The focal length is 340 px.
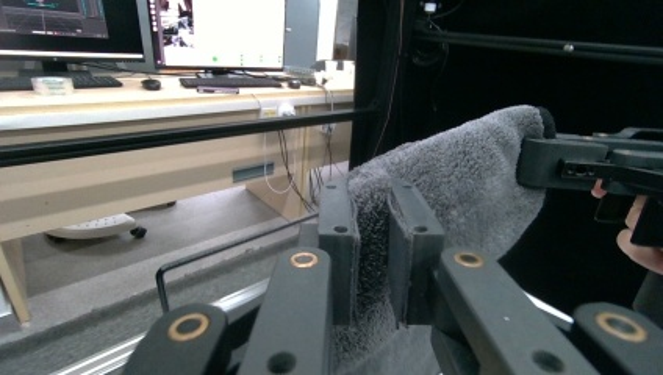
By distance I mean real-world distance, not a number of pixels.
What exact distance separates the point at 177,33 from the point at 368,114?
90.5 cm

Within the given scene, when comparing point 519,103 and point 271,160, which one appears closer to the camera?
point 519,103

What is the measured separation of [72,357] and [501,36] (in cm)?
177.5

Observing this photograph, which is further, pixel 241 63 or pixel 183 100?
pixel 241 63

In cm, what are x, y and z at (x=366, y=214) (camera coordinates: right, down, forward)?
(1.0, 0.8, 10.3)

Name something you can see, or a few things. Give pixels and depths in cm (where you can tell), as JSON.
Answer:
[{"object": "wooden desk", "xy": [155, 166], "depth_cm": 129.3}, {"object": "towel", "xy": [460, 180], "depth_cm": 13.5}, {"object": "power strip", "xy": [86, 227]}]

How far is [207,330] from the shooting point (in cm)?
5.6

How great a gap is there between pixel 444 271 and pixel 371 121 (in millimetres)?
1458

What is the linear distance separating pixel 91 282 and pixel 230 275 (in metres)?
0.547

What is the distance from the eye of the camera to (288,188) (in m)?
1.794

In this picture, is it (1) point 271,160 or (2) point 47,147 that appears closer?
(2) point 47,147

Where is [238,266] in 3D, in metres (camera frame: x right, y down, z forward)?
(-0.432, 0.363, 1.567)

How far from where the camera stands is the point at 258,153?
5.155 ft

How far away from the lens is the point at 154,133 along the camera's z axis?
0.918 metres

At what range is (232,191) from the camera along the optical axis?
218.2 cm

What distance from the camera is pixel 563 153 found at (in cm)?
16.6

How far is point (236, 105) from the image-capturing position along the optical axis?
1.356m

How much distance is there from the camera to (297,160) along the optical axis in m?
1.723
